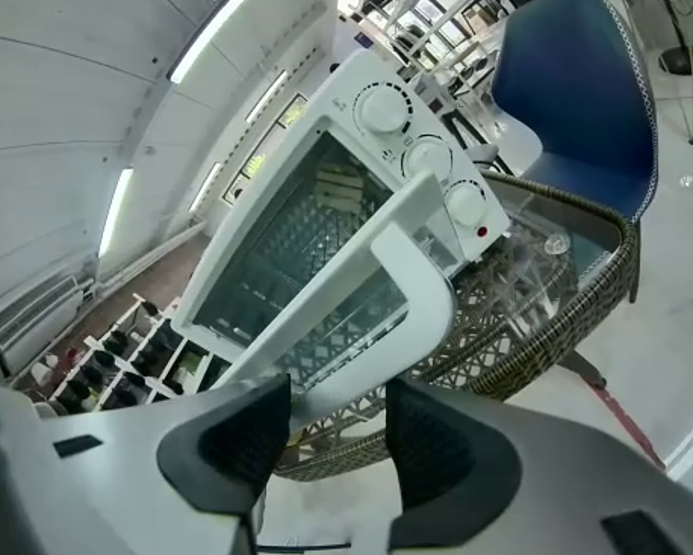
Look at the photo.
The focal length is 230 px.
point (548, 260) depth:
8.0 in
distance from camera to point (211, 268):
9.5 in
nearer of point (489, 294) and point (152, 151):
point (489, 294)
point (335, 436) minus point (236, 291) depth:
-3.8 in
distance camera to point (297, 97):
157.7 in
